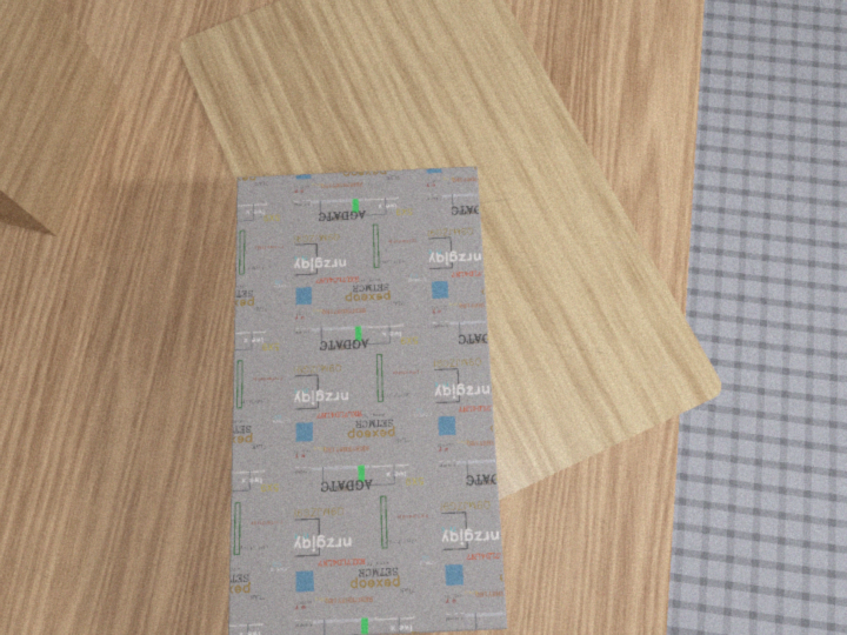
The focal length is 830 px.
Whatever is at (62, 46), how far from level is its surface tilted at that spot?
90 degrees

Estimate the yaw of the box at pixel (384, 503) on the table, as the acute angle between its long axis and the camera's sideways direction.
88 degrees

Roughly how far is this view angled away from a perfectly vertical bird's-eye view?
16 degrees

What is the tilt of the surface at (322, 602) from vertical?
90 degrees

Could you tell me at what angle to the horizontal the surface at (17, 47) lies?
0 degrees

